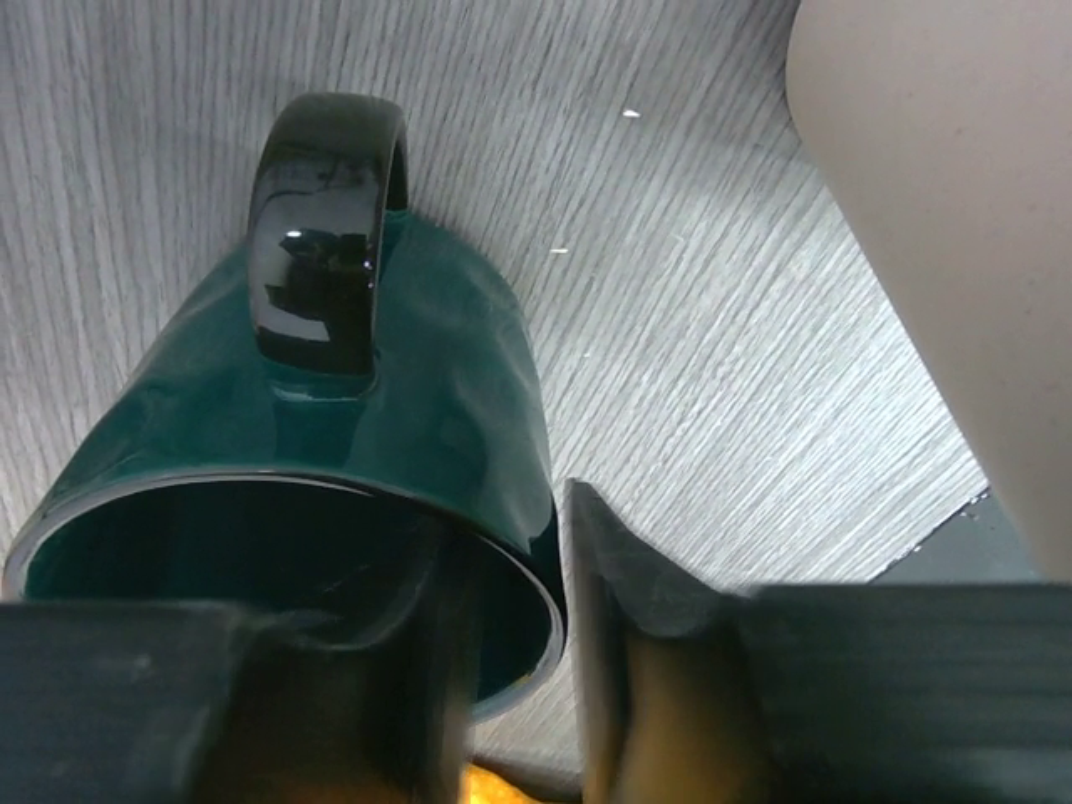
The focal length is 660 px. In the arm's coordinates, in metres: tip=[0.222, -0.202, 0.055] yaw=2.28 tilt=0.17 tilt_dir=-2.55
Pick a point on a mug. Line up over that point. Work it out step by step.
Mug: pixel (329, 419)
Going straight down, the gripper lands at: (522, 486)
Error right in the picture ~ -0.026 m
Error up in the picture ~ 0.051 m
Picture right, in the arm's axes = (cos(yaw), sin(yaw)) = (cos(2.28), sin(2.28)) = (-0.651, 0.759)
Picture up, in the arm's axes = (-sin(yaw), cos(yaw)) = (-0.759, -0.651)
Move = error right * picture right + error up * picture up = -0.026 * (-0.651, 0.759) + 0.051 * (-0.759, -0.651) = (-0.022, -0.053) m
New position = tip + move = (0.222, -0.202) + (-0.022, -0.053) = (0.200, -0.255) m
Distance to move = sqrt((-0.022)**2 + (-0.053)**2) = 0.057 m
Lined up before the move (within 0.02 m)? 0.057 >= 0.02, so no
